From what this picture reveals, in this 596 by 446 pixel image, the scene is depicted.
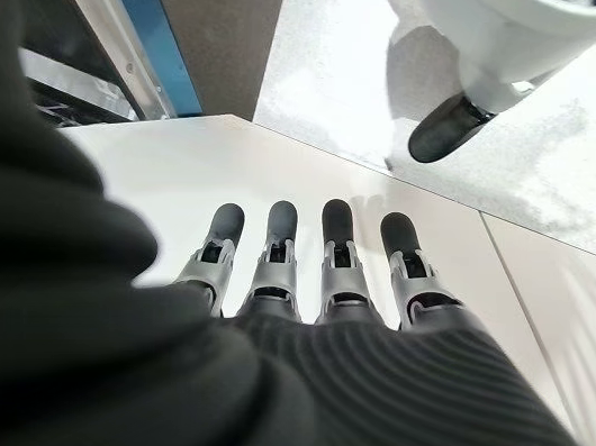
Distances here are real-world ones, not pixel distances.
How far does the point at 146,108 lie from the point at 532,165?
0.52 metres

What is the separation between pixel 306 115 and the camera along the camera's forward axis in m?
0.57

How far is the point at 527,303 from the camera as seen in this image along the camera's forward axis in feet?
0.81

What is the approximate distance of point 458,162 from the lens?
1.694 ft

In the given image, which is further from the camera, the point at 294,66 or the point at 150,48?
the point at 294,66

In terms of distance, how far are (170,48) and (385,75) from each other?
31.4 cm

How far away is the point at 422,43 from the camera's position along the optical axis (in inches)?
19.02

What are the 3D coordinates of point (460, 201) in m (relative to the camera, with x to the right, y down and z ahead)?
(0.252, -0.033, 0.530)

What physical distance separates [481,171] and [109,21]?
1.662ft

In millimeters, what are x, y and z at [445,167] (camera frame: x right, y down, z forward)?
(227, -85, 524)

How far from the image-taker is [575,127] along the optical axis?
45.6cm

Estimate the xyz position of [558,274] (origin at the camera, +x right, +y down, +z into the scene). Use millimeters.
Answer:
(234, 47, 309)

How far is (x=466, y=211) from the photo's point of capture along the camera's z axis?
40.9 centimetres

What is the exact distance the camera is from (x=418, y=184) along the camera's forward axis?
0.54 m

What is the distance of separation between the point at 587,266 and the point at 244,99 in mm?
534

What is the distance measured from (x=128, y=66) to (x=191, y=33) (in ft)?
0.98

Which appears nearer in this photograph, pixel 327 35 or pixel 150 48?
pixel 150 48

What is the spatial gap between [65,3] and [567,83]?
0.58 m

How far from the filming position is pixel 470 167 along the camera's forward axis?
20.24 inches

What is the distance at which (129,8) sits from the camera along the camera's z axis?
0.30 metres

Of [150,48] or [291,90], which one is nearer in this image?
[150,48]
